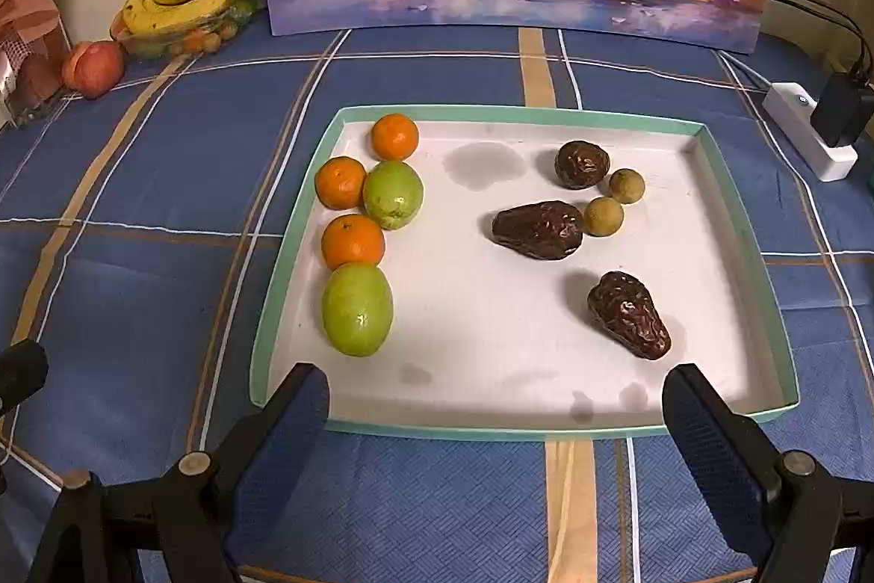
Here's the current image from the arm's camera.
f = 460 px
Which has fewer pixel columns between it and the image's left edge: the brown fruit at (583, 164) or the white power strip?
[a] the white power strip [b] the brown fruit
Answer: b
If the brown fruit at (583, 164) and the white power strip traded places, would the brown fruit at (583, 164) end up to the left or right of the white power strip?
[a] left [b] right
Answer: b
